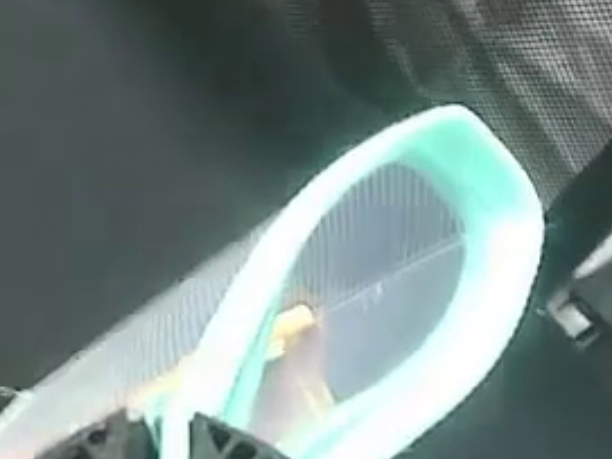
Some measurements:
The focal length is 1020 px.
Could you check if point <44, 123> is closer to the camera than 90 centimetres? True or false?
True.
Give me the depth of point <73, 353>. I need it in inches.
I'd say 14.1 inches.
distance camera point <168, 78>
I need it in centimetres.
About 46.4 centimetres.
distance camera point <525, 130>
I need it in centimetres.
Maybe 52.6 centimetres.
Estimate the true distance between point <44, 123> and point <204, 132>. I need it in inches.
Best guess: 2.8 inches.
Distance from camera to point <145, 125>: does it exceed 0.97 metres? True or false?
False.
